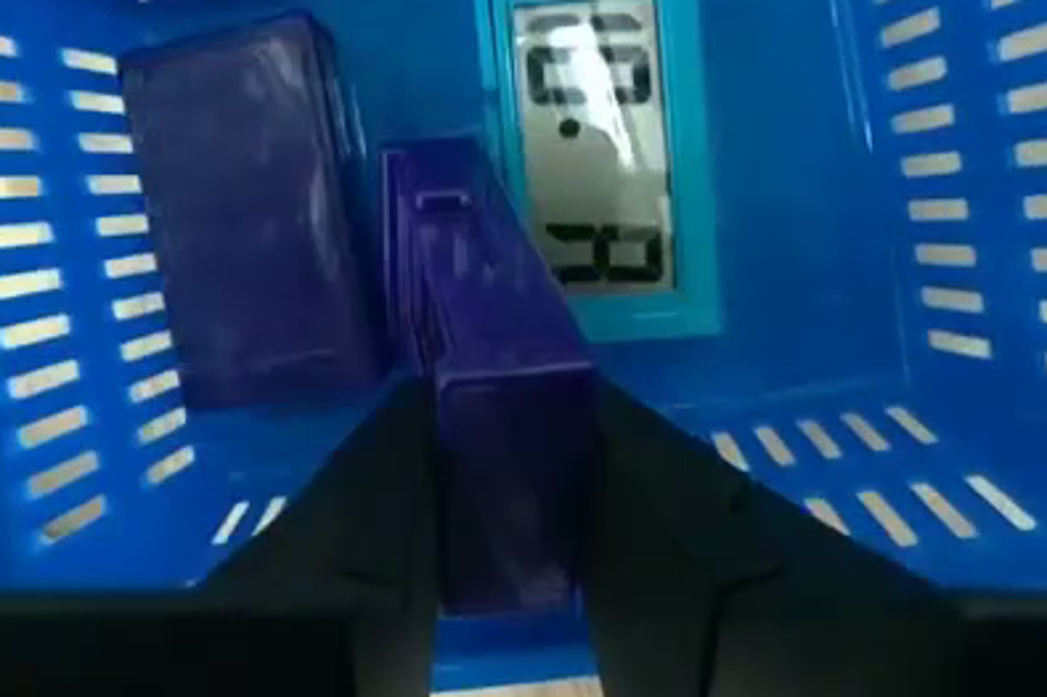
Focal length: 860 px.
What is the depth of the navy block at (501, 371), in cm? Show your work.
Physical size ≈ 1.5 cm
Edge pixels: (433, 384), (589, 355)
Apparent size = √((589 − 433)² + (384 − 355)²) = 159 px
Distance from the camera = focal length × physical size / apparent size = 860 × 1.5 / 159 = 8.1 cm
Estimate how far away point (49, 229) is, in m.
0.128
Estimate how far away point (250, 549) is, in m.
0.064
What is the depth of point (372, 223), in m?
0.147
